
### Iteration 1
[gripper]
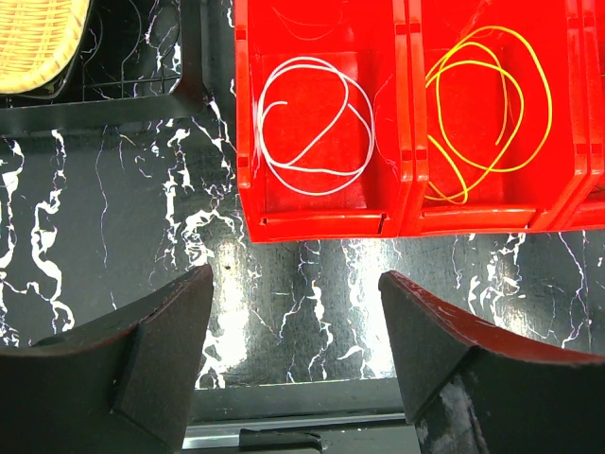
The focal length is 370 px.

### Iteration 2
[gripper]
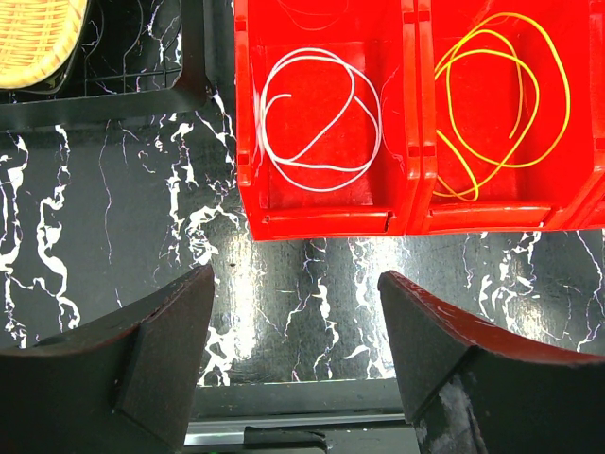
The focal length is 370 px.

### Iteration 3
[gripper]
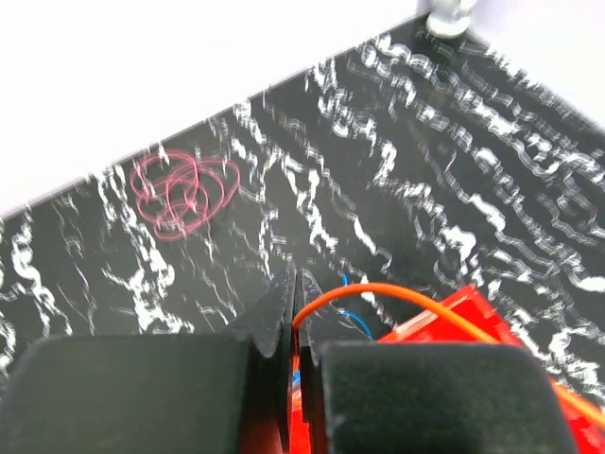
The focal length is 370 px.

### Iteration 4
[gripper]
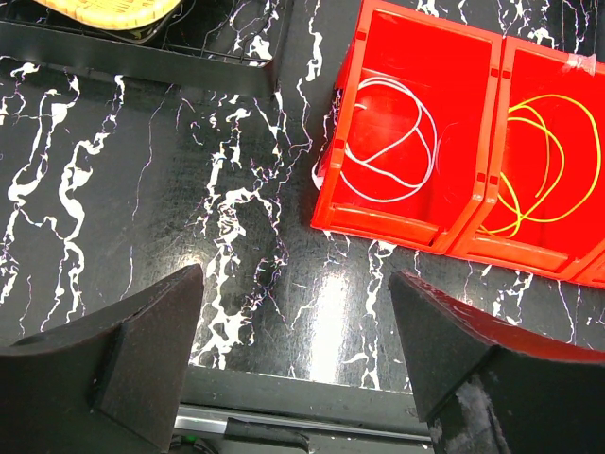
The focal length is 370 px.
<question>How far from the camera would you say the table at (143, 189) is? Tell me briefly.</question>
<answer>32.3 cm from the camera.</answer>
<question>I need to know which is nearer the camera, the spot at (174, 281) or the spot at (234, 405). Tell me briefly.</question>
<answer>Should be the spot at (174, 281).</answer>
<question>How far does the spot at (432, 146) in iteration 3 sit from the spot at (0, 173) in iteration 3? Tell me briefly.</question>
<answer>Straight line: 54.7 cm.</answer>
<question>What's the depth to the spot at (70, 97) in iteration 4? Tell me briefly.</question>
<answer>32.5 cm.</answer>
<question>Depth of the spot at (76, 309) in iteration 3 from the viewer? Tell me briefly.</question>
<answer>42.7 cm, roughly.</answer>
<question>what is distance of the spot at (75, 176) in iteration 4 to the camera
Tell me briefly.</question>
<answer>Around 31.7 cm.</answer>
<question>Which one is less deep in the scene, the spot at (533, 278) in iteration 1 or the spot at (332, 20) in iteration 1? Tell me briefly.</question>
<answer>I'd say the spot at (332, 20) in iteration 1.</answer>
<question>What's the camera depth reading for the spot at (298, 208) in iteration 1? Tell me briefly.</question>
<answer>I'd say 32.5 cm.</answer>
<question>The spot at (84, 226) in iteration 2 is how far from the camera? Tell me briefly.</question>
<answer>Depth: 32.7 cm.</answer>
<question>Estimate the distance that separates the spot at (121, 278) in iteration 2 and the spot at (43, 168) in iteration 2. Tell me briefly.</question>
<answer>Around 12.2 cm, point to point.</answer>
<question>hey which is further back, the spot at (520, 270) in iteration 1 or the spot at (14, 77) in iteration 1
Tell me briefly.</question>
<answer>Probably the spot at (520, 270) in iteration 1.</answer>
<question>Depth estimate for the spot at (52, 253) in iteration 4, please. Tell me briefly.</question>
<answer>About 30.8 cm from the camera.</answer>
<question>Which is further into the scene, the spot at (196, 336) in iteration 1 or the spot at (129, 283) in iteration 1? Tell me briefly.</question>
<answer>It would be the spot at (129, 283) in iteration 1.</answer>
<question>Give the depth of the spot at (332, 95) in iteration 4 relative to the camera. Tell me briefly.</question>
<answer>Around 35.6 cm.</answer>
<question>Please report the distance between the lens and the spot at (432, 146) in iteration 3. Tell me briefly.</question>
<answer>48.9 cm.</answer>
